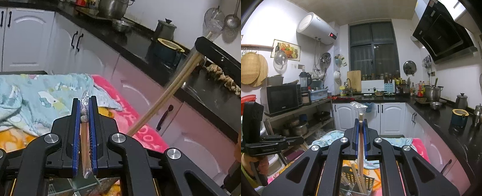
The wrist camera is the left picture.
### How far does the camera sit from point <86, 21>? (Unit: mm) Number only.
1020

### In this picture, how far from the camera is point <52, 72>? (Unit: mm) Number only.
1426

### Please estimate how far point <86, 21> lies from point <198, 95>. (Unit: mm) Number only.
801

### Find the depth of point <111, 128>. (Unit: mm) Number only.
97

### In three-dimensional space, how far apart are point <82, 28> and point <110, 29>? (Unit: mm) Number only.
178

